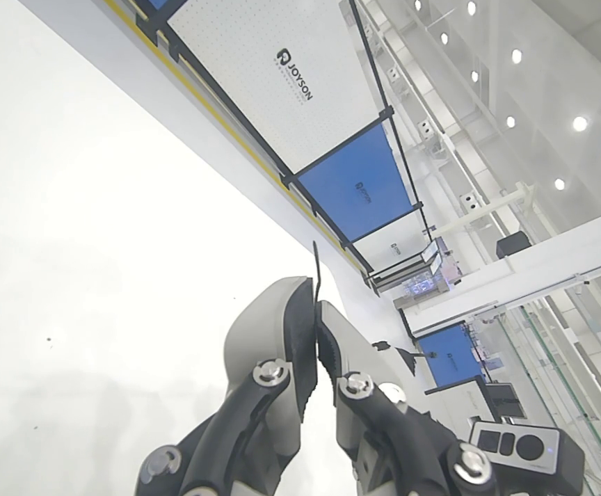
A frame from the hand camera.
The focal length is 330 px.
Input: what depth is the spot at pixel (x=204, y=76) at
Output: It's about 218.8 centimeters away.
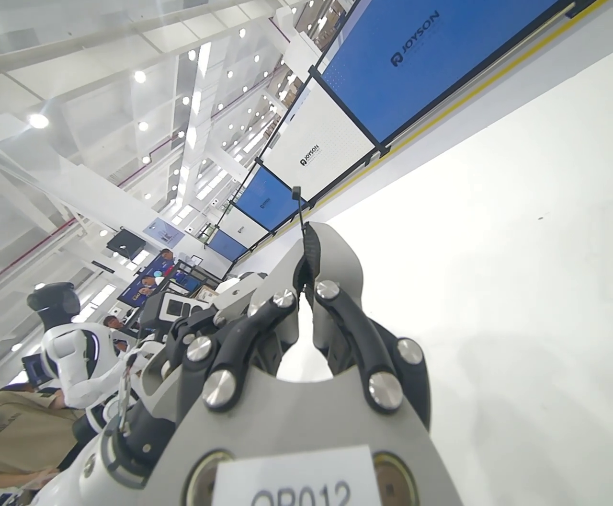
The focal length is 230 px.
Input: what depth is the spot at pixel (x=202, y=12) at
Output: It's about 555.3 centimeters away.
